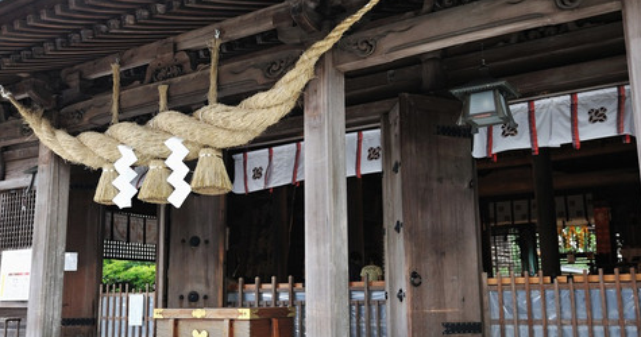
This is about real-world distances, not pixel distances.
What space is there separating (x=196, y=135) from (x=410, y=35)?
1.90m

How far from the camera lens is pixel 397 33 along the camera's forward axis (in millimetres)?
4953

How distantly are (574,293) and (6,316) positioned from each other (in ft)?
25.9

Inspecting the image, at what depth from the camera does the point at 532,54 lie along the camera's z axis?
643cm

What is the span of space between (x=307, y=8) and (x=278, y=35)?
539 millimetres

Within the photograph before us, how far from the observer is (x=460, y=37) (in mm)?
4693

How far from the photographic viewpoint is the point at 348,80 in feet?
24.1

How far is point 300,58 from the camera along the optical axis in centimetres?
505

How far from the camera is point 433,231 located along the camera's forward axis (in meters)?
6.56

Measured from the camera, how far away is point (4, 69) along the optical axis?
642 centimetres

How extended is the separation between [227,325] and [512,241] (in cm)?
1117

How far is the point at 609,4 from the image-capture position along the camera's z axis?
4.20 meters

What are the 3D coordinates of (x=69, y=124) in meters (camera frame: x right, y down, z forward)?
(-2.64, -0.46, 7.06)

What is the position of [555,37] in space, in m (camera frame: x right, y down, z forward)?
(2.13, -1.20, 6.25)

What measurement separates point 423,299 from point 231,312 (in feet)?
6.23

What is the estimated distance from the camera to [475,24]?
4.62 meters

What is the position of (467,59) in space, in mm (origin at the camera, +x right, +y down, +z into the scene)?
(1456, -1078, 6796)

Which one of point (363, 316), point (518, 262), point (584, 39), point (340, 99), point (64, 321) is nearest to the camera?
point (340, 99)

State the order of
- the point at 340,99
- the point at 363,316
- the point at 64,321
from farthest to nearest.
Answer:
1. the point at 64,321
2. the point at 363,316
3. the point at 340,99

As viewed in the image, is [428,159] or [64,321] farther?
[64,321]

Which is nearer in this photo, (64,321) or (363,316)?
(363,316)

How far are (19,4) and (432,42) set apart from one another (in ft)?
10.4

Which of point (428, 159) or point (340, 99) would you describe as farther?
point (428, 159)
